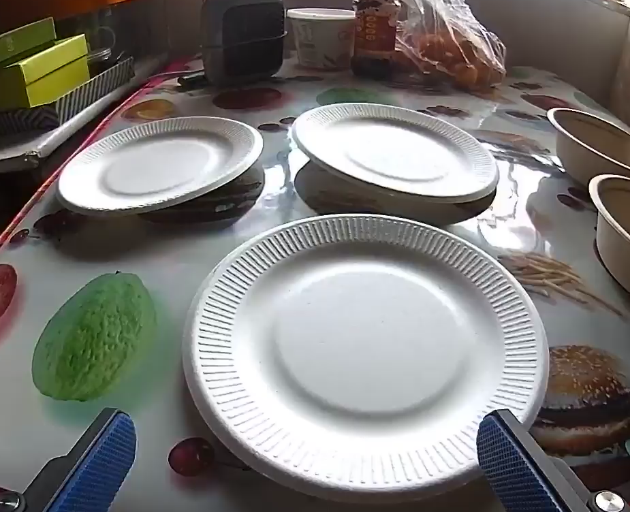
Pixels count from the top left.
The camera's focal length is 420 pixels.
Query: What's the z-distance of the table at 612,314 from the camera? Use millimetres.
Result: approx. 211 millimetres
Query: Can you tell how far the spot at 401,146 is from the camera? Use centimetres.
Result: approx. 35.5 centimetres
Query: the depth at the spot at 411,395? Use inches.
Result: approx. 6.8 inches
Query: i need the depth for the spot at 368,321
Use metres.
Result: approx. 0.207 metres
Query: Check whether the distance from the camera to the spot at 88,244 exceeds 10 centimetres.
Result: yes
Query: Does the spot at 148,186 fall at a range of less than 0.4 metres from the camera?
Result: yes
